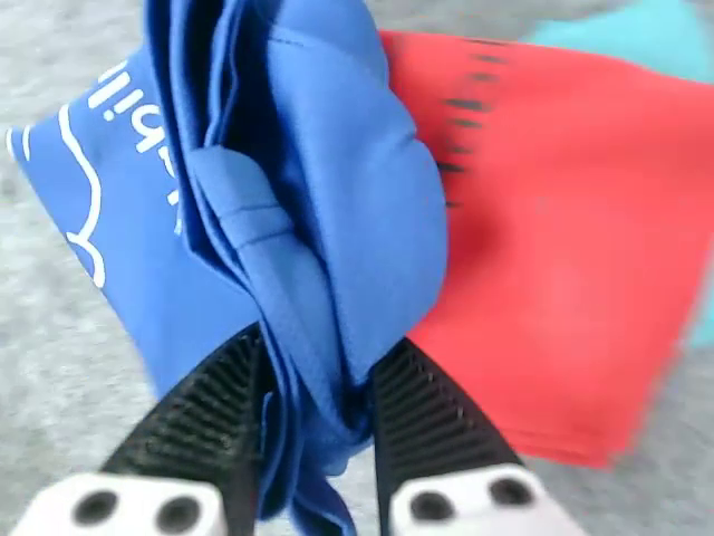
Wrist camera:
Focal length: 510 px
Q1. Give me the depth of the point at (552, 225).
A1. The camera is 17.6 cm from the point at (552, 225).

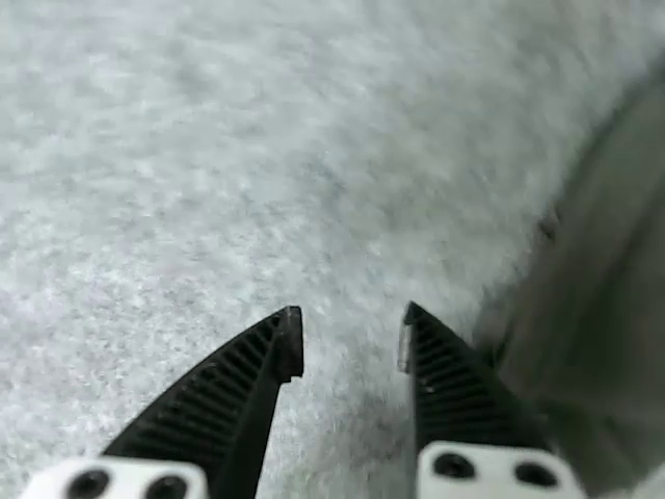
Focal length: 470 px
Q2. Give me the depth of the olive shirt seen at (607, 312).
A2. The camera is 14.0 cm from the olive shirt seen at (607, 312).

